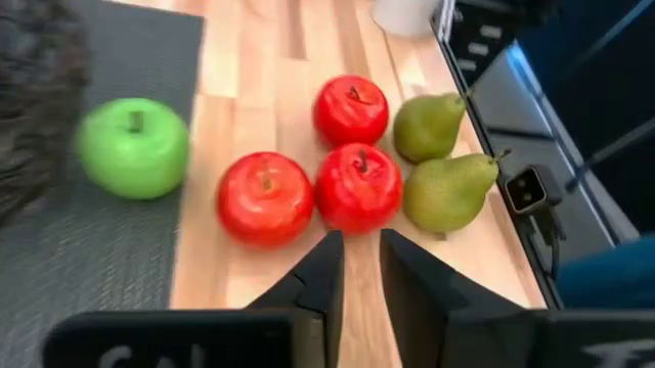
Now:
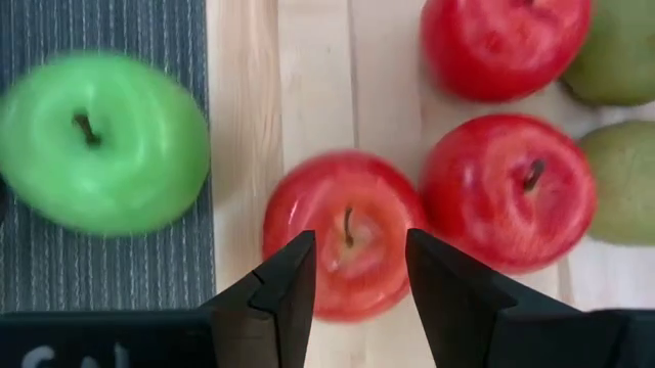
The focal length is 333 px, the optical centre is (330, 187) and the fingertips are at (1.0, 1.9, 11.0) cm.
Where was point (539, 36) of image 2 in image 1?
[367, 112]
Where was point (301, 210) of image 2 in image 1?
[240, 173]
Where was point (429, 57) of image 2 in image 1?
[316, 128]
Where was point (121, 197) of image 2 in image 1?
[140, 156]
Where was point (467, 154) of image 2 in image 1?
[332, 162]
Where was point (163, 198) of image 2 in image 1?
[161, 167]
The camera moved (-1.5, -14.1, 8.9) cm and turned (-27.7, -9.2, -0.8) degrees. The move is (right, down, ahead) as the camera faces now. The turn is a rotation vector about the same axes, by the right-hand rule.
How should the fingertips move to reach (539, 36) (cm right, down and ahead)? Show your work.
Match in image 1: (367, 112)
Lens distortion: small
Corrected for the turn = (367, 112) rotated by (27.7, 9.2, 0.8) degrees = (446, -103)
Disparity in y = -103 - 36 = -139 px
Pixels from centre = -103 - 187 = -290 px
Depth = (focal length × move down - pixels from centre × move ahead) / disparity = (333 × (-14.1) - (-290) × 8.9) / (-139) = (-4695.3 - (-2581)) / (-139) = -2114.3 / (-139) = 15.2 cm
Right of the camera ≈ 9.7 cm
Down from the camera ≈ -7.1 cm
From the fingertips = (right, down, depth) - fingertips = (9.7, -7.1, 15.2) - (1.0, 1.9, 11.0) = (8.7, -9.0, 4.2) cm
Would the fingertips close on that exact spot? no
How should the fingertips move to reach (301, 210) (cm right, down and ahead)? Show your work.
Match in image 1: (240, 173)
Lens distortion: small
Corrected for the turn = (240, 173) rotated by (27.7, 9.2, 0.8) degrees = (289, -4)
Disparity in y = -4 - 210 = -214 px
Pixels from centre = -4 - 187 = -191 px
Depth = (focal length × move down - pixels from centre × move ahead) / disparity = (333 × (-14.1) - (-191) × 8.9) / (-214) = (-4695.3 - (-1699.9)) / (-214) = -2995.4 / (-214) = 14.0 cm
Right of the camera = (x - centre x) × depth / focal length = (301 - 330) × 14.0 / 333 = -1.2 cm
Down from the camera = (y - centre y) × depth / focal length = (210 - 187) × 14.0 / 333 = 1.0 cm
From the fingertips = (right, down, depth) - fingertips = (-1.2, 1.0, 14.0) - (1.0, 1.9, 11.0) = (-2.2, -0.9, 3.0) cm
Would the fingertips close on that exact spot? no
